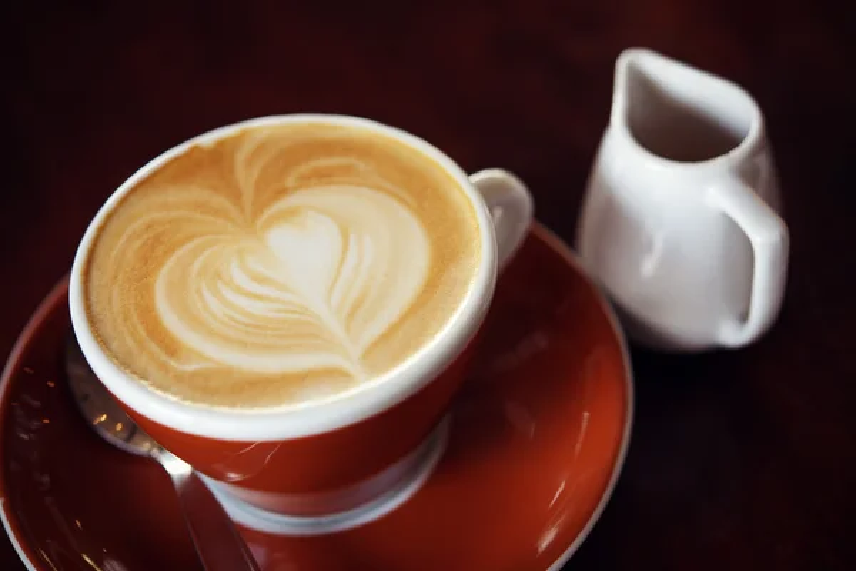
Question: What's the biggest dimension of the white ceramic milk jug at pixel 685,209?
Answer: roughly 3.3 inches

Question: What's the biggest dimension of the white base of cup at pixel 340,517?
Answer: roughly 2.2 inches

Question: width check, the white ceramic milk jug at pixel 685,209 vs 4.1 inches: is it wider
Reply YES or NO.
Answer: NO

